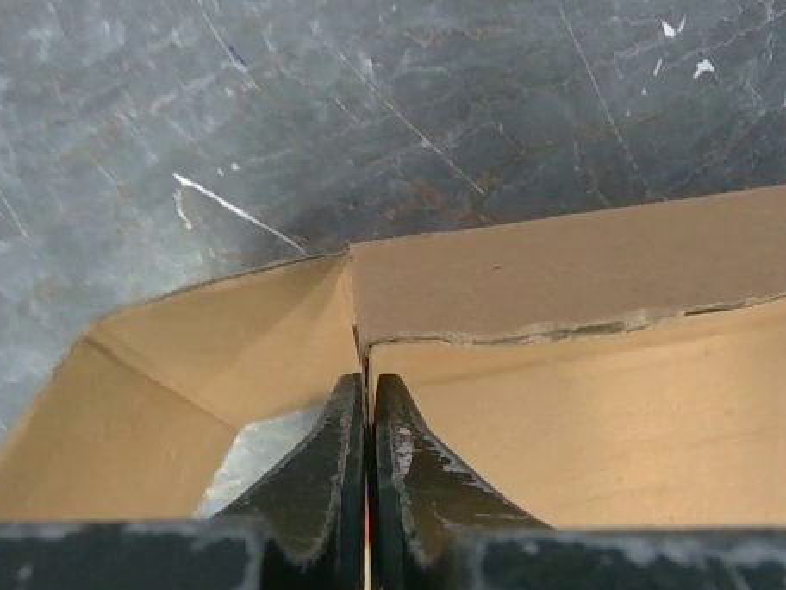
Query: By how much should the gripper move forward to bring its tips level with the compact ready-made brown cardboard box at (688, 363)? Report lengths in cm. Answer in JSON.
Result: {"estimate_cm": 10.6}
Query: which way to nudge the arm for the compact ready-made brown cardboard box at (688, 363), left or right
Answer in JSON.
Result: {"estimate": "right"}
